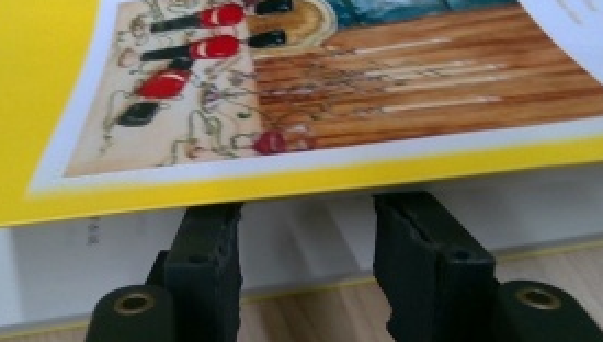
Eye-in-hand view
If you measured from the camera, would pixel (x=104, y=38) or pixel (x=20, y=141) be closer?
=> Pixel (x=20, y=141) is closer.
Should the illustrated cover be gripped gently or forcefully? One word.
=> Gently
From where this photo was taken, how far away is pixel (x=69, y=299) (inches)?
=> Maybe 4.8 inches.
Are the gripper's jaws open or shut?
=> The gripper's jaws are open.
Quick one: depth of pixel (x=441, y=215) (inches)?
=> Estimated at 3.3 inches.
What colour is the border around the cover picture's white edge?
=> The border is yellow.
